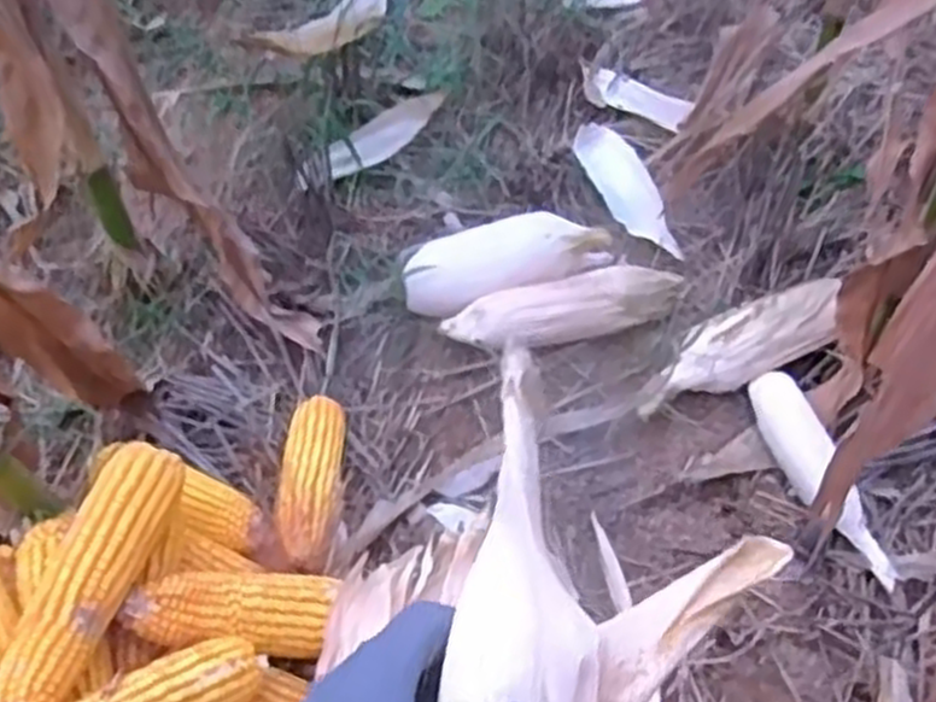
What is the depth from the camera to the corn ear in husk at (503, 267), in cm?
105.8
